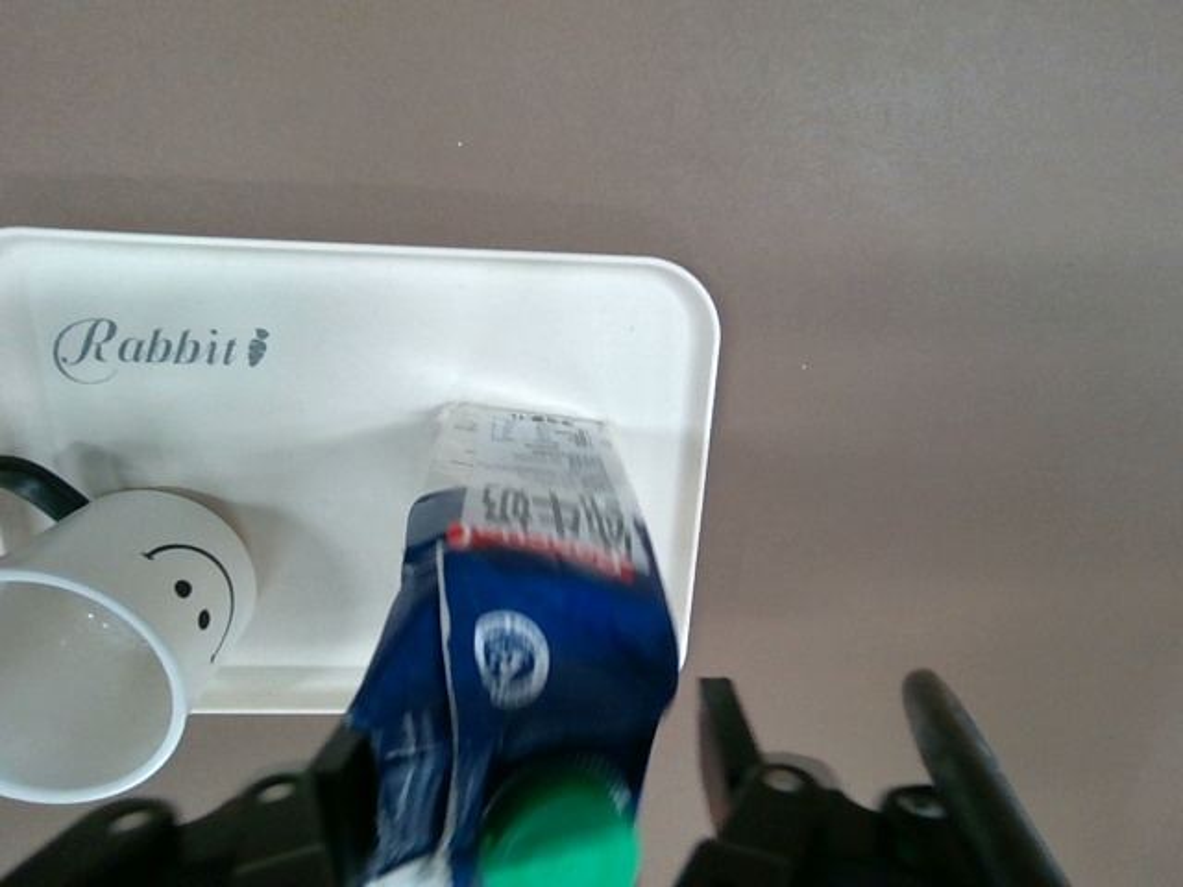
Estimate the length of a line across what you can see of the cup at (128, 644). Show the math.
Actual size ≈ 11.5 cm
Opposite edges: (128, 492), (128, 788)
Size in the image = 788 − 492 = 296 px
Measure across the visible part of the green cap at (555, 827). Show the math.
Actual size ≈ 3.0 cm
Opposite edges: (485, 827), (633, 827)
Size in the image = 633 − 485 = 148 px
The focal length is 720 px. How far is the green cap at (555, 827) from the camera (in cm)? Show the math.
Distance from the camera = focal length × actual size / size in the image = 720 × 3.0 / 148 = 14.6 cm
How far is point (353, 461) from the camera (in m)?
0.318
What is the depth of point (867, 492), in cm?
34.7
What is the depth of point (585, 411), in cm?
31.8
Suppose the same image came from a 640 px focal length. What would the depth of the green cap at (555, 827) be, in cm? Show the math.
Distance from the camera = focal length × actual size / size in the image = 640 × 3.0 / 148 = 13.0 cm
